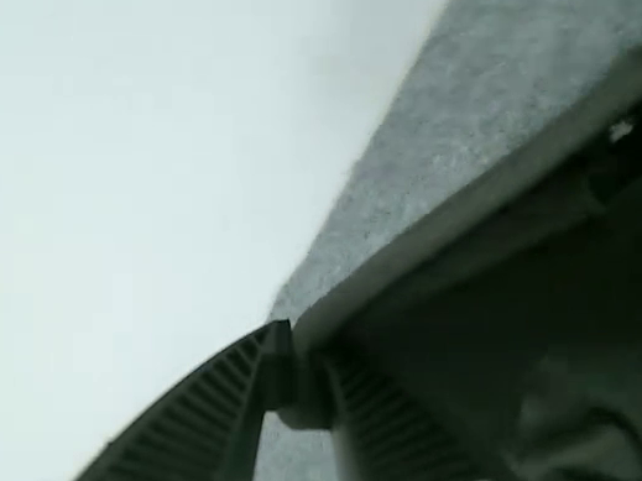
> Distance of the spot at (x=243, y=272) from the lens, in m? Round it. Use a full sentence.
The z-distance from the camera to the spot at (x=243, y=272) is 0.39m.
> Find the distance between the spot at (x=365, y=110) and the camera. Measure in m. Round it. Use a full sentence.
The spot at (x=365, y=110) appears at a camera distance of 0.36m.
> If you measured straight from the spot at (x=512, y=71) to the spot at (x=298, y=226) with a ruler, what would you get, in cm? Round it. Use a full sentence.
Measured in 3D, the distance from the spot at (x=512, y=71) to the spot at (x=298, y=226) is 17cm.
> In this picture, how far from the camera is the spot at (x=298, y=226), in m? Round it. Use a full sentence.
The spot at (x=298, y=226) is at a depth of 0.39m.
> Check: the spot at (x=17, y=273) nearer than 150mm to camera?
no
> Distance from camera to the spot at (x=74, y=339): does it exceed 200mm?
yes
